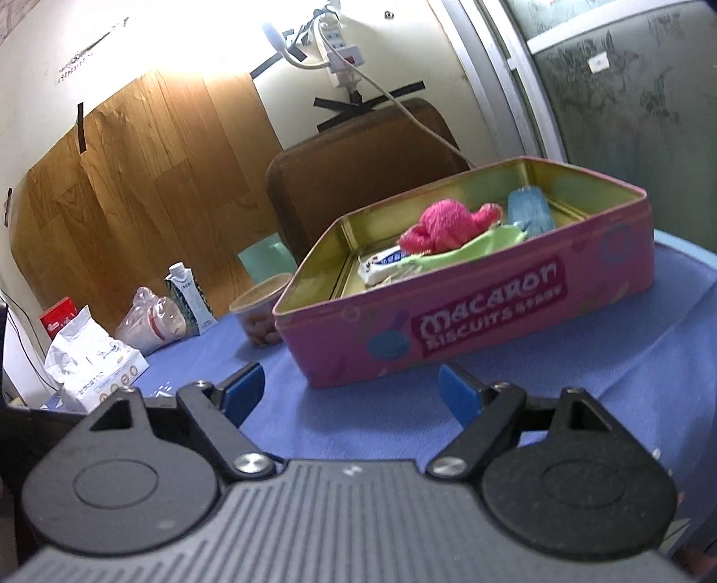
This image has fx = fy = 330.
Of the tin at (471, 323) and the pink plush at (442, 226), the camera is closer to the tin.
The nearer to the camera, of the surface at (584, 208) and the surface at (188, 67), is the surface at (584, 208).
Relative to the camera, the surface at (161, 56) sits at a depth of 484 millimeters.
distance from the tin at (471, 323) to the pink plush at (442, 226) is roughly 97 millimeters
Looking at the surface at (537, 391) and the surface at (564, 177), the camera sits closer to the surface at (537, 391).
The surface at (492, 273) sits 188 millimeters from the camera.
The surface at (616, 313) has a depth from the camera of 175 millimeters.
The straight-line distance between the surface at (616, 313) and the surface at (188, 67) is 760 millimeters.
